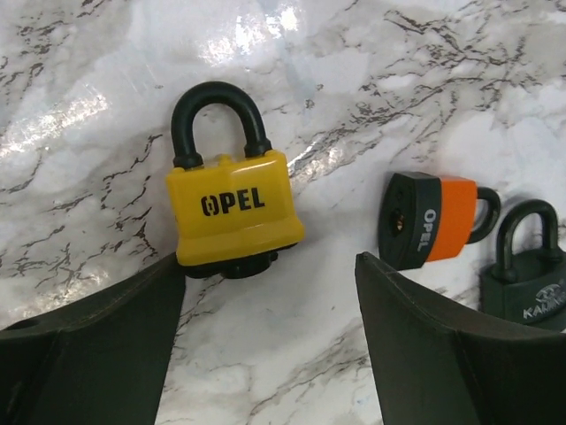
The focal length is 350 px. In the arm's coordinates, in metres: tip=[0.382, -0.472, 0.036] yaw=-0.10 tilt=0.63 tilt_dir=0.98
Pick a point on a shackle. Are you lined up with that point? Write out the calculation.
Shackle: at (203, 95)
Spot straight below the gripper: (270, 260)
Error right in the image ~ -0.023 m
Error up in the image ~ 0.067 m
Image right, in the arm's axes = (cos(yaw), sin(yaw)) = (cos(-0.10), sin(-0.10)) = (0.995, -0.100)
Image up, in the arm's axes = (-sin(yaw), cos(yaw)) = (0.100, 0.995)
Move = error right * image right + error up * image up = -0.023 * (0.995, -0.100) + 0.067 * (0.100, 0.995) = (-0.016, 0.069) m
Target = tip + move = (0.382, -0.472) + (-0.016, 0.069) = (0.366, -0.403) m
Distance to move = sqrt((-0.016)**2 + 0.069**2) = 0.071 m
Lined up (within 0.02 m)? 0.071 >= 0.02, so no
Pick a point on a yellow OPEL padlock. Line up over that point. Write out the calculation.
Yellow OPEL padlock: at (233, 205)
Spot straight below the gripper: (270, 260)
Error right in the image ~ -0.017 m
Error up in the image ~ 0.030 m
Image right, in the arm's axes = (cos(yaw), sin(yaw)) = (cos(-0.10), sin(-0.10)) = (0.995, -0.100)
Image up, in the arm's axes = (-sin(yaw), cos(yaw)) = (0.100, 0.995)
Move = error right * image right + error up * image up = -0.017 * (0.995, -0.100) + 0.030 * (0.100, 0.995) = (-0.014, 0.032) m
Target = tip + move = (0.382, -0.472) + (-0.014, 0.032) = (0.368, -0.440) m
Distance to move = sqrt((-0.014)**2 + 0.032**2) = 0.035 m
Lined up before moving (within 0.02 m)? 0.035 >= 0.02, so no
